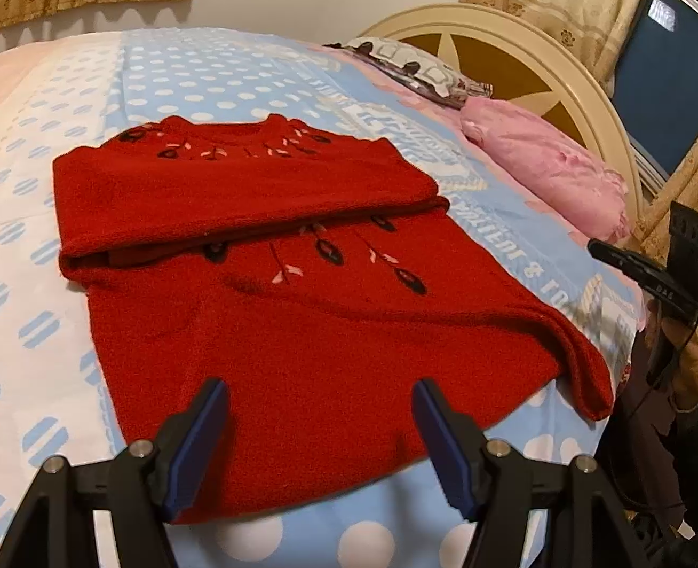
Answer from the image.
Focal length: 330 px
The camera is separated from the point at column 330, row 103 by 51.7 cm.
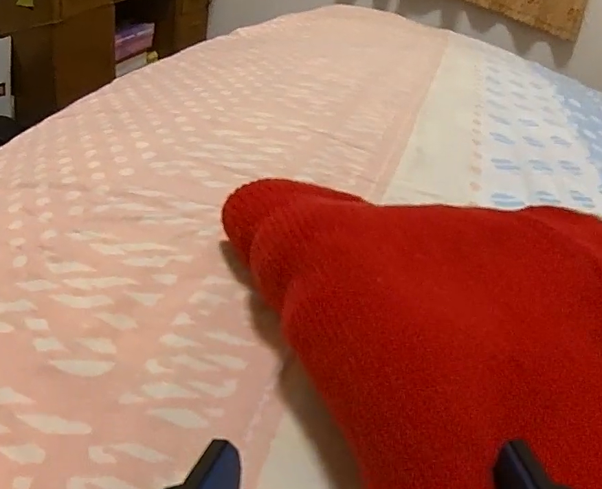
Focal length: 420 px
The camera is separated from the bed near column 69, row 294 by 16.8 cm.
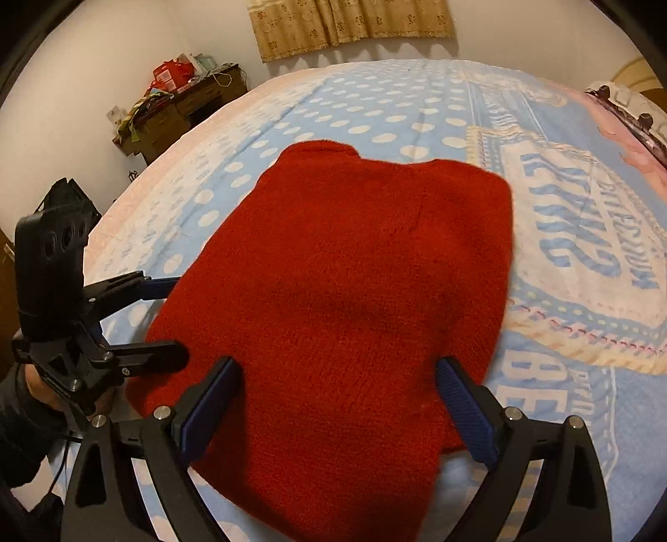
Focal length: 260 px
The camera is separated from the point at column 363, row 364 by 11.2 cm.
